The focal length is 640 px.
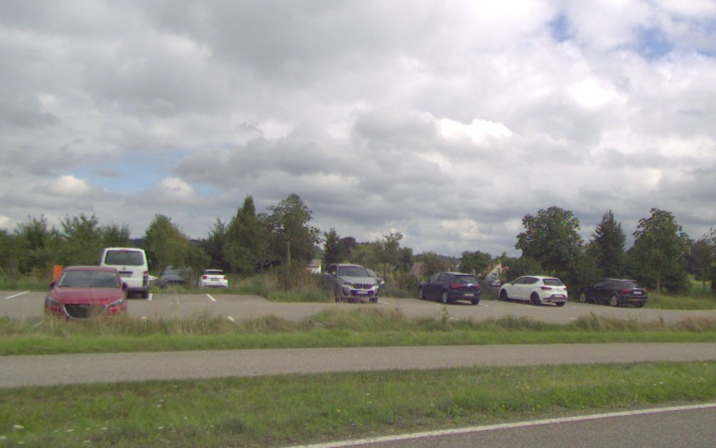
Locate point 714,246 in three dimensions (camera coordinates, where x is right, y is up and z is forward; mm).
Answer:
(25496, -1554, 45106)

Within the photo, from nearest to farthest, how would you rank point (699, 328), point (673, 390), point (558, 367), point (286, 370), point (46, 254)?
point (673, 390), point (286, 370), point (558, 367), point (699, 328), point (46, 254)

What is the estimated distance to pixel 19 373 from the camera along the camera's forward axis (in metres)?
7.95

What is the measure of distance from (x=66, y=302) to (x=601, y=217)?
42518mm

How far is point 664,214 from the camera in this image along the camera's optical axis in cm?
3667

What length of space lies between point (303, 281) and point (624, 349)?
59.4 feet

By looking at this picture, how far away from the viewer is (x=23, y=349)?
388 inches

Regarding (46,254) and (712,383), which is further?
(46,254)

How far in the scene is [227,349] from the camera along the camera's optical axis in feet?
34.2

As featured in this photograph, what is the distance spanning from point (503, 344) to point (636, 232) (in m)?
28.1

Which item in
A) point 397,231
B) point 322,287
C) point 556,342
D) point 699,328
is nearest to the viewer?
point 556,342

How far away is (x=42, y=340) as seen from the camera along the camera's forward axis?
34.3 feet

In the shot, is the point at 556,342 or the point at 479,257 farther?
the point at 479,257

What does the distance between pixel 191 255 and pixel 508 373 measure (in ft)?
80.1

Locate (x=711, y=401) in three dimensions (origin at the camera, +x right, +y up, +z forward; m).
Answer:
(3.79, -1.82, 6.67)

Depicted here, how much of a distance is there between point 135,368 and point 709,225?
46.9 m

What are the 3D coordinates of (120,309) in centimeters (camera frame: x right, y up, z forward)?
(-533, -185, 1453)

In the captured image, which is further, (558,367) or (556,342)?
(556,342)

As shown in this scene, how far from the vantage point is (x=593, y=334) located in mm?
14643

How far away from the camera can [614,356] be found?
11028 mm

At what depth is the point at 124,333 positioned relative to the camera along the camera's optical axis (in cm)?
1195

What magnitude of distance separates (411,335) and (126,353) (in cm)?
568

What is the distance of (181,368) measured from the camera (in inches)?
342
